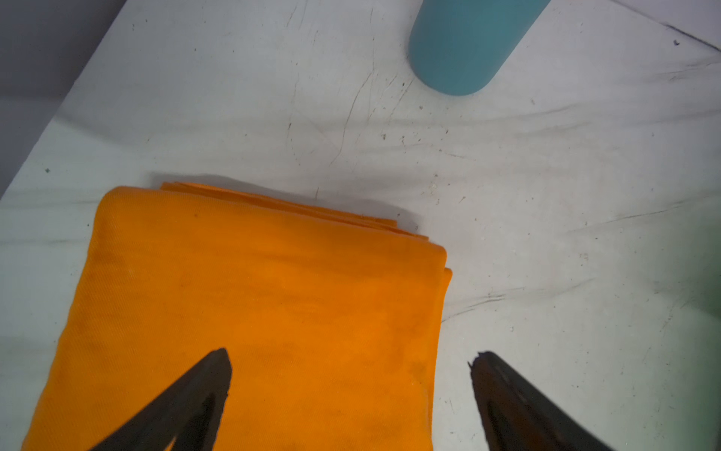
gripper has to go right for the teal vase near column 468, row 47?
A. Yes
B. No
A.
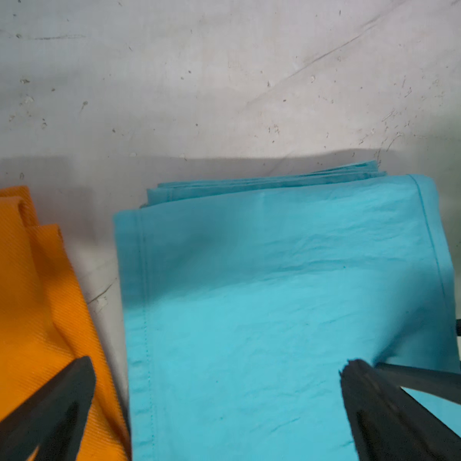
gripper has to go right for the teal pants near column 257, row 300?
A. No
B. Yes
B.
